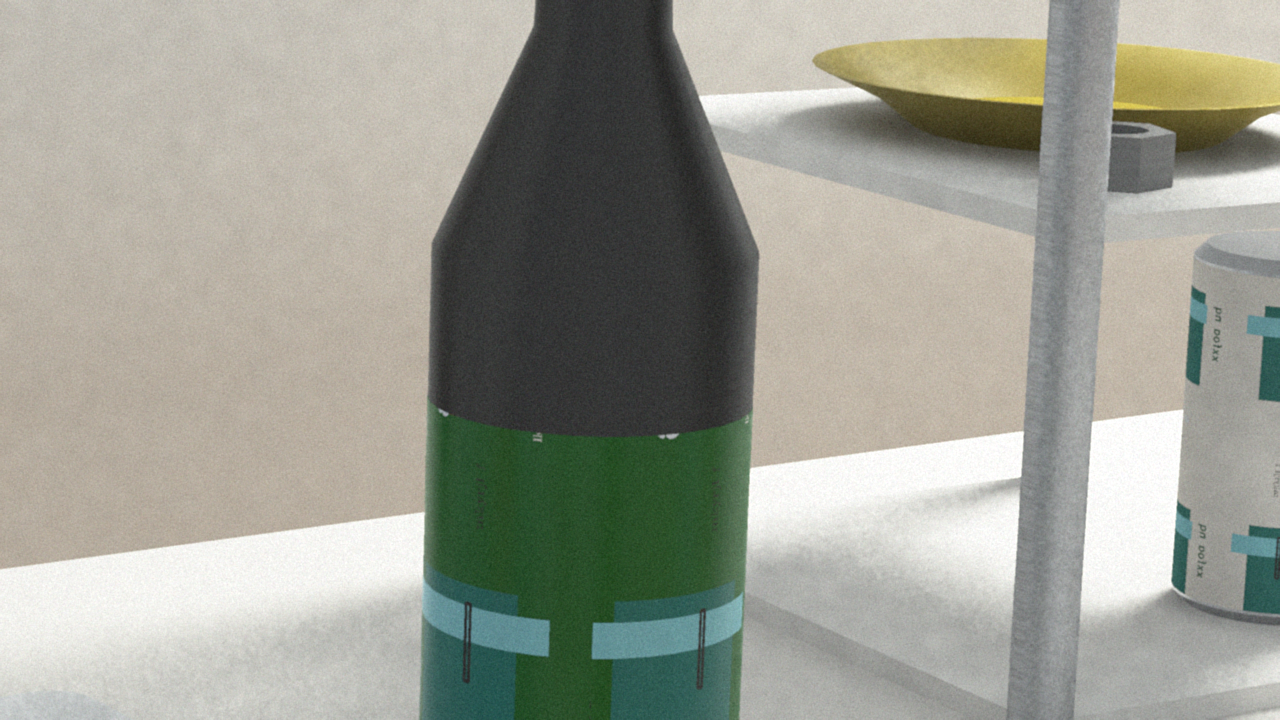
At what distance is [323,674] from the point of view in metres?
1.15

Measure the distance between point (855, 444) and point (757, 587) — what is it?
52.7 cm

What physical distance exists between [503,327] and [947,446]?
2.224 ft

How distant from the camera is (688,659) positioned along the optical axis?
841mm

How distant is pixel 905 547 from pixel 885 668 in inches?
5.25

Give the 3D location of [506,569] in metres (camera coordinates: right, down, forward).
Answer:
(-0.030, 0.047, 0.832)

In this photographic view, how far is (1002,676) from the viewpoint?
1145 millimetres

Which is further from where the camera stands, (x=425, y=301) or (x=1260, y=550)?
(x=425, y=301)

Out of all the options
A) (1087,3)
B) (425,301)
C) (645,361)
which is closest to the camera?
(645,361)

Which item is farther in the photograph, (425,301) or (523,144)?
(425,301)

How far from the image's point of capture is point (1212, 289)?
1.20 meters

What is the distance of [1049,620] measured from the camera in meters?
1.08

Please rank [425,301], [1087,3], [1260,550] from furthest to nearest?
1. [425,301]
2. [1260,550]
3. [1087,3]

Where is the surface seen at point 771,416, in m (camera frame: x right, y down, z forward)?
(0.062, 0.027, 1.724)

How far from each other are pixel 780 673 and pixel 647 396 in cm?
36.0

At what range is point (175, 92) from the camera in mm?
1510

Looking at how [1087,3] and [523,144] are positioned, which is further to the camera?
[1087,3]

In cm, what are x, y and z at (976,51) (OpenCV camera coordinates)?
(12.0, -11.0, 130.6)

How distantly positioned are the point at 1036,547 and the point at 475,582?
0.29 metres

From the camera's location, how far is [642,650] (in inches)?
32.84

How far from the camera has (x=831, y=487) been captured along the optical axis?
1.41m

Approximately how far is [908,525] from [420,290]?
347 millimetres

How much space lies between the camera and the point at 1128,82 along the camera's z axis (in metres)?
1.29
